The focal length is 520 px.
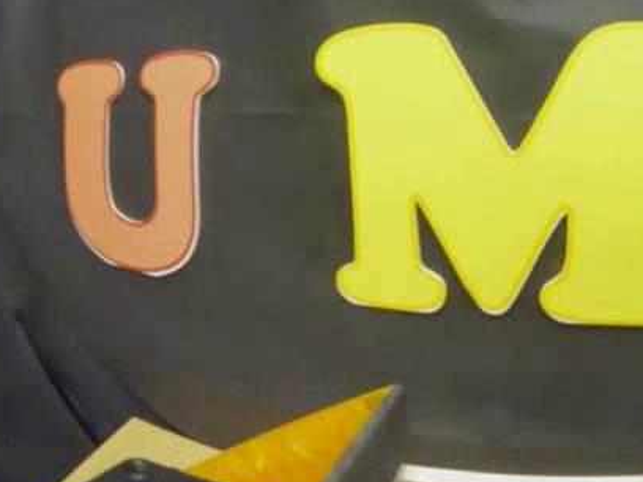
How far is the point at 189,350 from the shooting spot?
0.583m

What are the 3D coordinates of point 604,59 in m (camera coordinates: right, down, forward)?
(0.189, -0.148, 0.301)

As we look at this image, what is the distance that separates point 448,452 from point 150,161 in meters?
0.449

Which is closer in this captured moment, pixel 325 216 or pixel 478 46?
pixel 478 46

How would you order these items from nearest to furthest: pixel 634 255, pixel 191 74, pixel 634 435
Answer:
pixel 634 255 → pixel 634 435 → pixel 191 74

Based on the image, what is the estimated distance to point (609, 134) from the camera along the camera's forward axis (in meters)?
0.315

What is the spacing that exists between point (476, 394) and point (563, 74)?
12.50 inches

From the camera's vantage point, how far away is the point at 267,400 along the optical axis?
21.83 inches

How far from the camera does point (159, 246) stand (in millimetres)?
550

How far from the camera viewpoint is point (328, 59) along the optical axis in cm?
40.2

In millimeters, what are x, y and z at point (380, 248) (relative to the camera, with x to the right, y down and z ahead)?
(49, 6, 428)

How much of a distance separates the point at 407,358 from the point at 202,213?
25.0cm

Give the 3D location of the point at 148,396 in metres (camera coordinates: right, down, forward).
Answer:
(-0.261, 0.236, 0.664)

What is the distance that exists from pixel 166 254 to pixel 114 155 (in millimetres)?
138

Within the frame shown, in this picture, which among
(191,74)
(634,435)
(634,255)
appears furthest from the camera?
(191,74)

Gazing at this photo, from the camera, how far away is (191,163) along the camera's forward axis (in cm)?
49.8

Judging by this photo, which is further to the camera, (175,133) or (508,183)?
(175,133)

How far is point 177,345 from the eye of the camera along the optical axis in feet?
1.938

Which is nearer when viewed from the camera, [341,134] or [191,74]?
[341,134]

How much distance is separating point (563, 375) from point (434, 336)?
118mm

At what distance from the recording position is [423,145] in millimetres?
384

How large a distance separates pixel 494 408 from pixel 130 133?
1.583 feet

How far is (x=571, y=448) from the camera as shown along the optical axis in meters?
0.410
